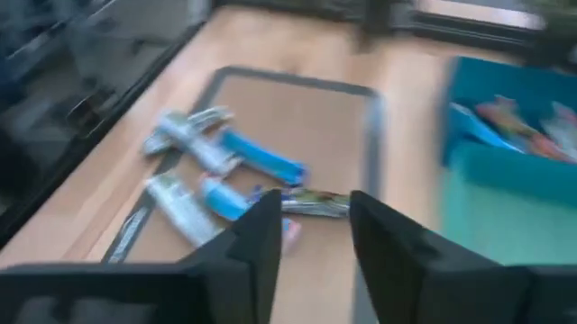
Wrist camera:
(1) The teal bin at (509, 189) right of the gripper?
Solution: yes
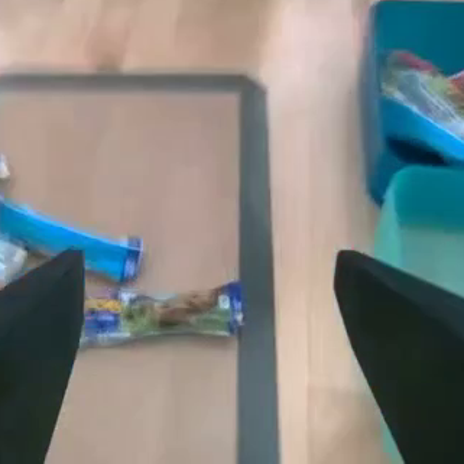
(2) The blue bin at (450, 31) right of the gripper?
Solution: yes
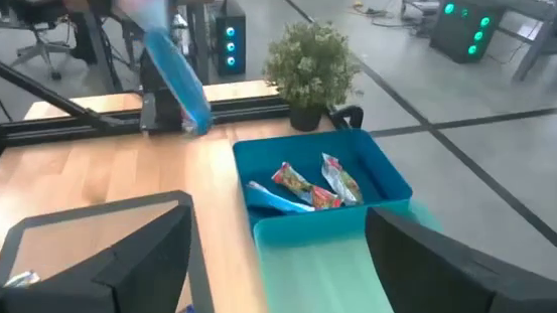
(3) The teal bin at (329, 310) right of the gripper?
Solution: yes
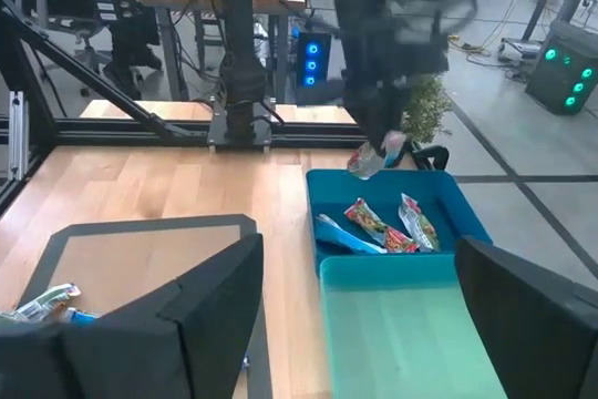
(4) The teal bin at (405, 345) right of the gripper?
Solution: yes
